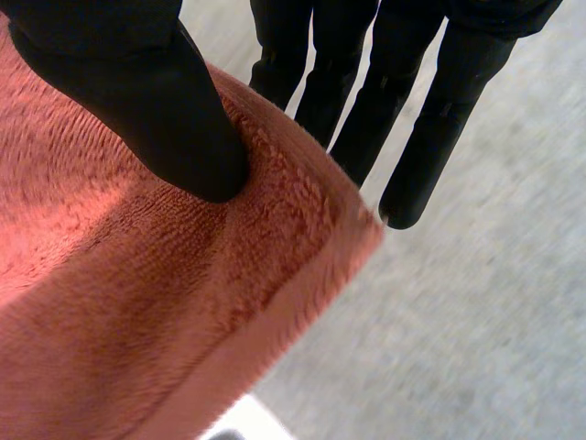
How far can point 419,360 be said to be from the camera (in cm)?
60.4

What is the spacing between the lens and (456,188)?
0.598 metres

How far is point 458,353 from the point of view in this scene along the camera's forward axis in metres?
0.593

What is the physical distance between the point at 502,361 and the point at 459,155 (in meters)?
0.343

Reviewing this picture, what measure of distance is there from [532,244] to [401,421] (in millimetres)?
365

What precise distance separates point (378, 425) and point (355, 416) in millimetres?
41

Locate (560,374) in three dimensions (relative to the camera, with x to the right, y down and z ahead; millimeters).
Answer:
(427, 248, 563)

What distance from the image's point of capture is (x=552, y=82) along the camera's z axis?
57.2cm

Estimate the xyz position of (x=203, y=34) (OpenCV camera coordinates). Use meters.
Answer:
(-0.165, -0.350, 0.687)

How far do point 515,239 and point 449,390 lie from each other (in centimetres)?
27.2

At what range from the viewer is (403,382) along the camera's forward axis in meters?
0.609

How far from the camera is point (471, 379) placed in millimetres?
588

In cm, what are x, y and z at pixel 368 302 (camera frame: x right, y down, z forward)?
(13.6, 14.8, 62.2)

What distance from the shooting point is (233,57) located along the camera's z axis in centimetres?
67.5

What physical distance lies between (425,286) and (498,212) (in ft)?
0.556

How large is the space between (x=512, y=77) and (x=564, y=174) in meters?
0.177

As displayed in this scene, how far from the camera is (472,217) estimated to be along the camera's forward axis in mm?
592

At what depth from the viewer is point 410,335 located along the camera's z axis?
608mm
